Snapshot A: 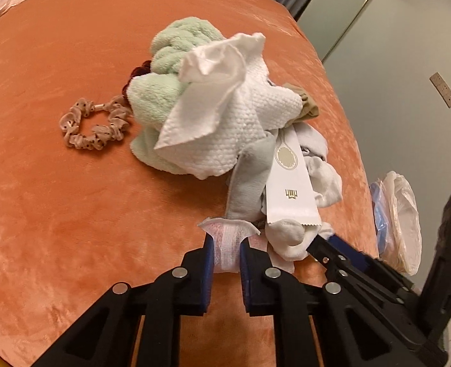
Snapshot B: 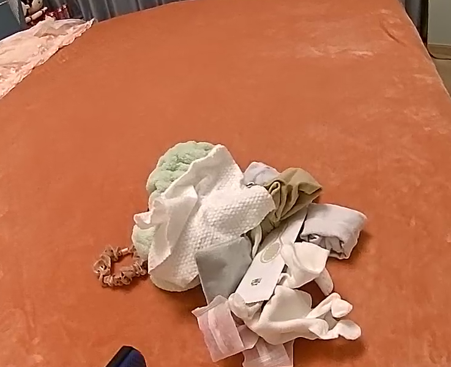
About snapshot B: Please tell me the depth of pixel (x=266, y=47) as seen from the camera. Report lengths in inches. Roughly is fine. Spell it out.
thirty-six inches

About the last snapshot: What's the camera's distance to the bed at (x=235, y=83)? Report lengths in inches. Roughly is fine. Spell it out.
thirty-one inches

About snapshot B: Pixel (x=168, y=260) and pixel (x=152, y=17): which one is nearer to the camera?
pixel (x=168, y=260)

